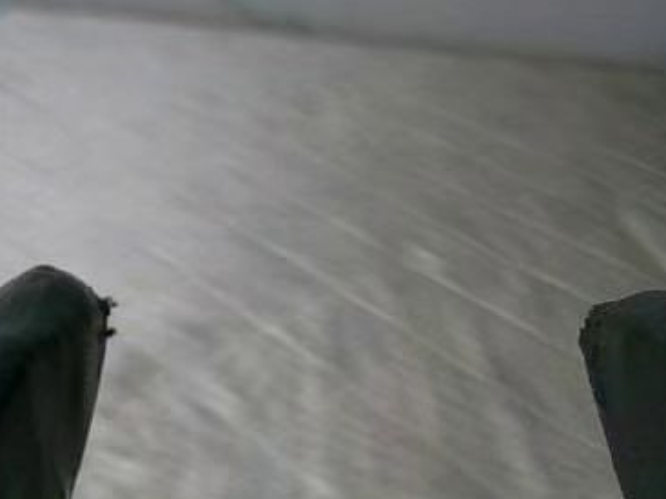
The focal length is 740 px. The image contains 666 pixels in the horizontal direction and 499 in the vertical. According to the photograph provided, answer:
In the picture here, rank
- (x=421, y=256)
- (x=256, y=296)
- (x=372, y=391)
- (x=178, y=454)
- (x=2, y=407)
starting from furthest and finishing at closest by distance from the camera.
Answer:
(x=421, y=256) > (x=256, y=296) > (x=372, y=391) > (x=178, y=454) > (x=2, y=407)

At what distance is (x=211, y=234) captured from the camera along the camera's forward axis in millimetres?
722

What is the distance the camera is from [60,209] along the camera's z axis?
2.366 ft

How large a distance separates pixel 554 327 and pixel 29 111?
0.65 meters

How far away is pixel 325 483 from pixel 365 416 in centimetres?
7.3

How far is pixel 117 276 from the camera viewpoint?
645mm

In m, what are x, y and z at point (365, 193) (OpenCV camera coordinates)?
(0.036, -0.062, 0.837)

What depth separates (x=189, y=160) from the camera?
83.8 cm

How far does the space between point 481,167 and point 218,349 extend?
1.558 ft

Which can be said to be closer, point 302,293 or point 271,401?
point 271,401

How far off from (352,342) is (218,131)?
1.299ft

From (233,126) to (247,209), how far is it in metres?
0.20

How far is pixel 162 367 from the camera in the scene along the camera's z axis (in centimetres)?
56.0

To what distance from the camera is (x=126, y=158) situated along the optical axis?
82.2 centimetres

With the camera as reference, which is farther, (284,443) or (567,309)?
(567,309)

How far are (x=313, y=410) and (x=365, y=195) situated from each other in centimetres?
34.3

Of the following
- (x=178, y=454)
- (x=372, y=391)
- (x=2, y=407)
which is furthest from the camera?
(x=372, y=391)

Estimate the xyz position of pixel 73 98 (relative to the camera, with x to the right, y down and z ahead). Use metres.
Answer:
(-0.328, -0.190, 0.929)

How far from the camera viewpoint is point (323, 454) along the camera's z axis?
51.3 centimetres

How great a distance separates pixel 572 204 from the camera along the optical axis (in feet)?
2.92

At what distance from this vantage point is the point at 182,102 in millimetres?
963

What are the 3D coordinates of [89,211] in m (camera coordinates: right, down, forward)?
(-0.241, -0.037, 0.725)

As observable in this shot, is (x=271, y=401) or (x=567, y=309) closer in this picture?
(x=271, y=401)
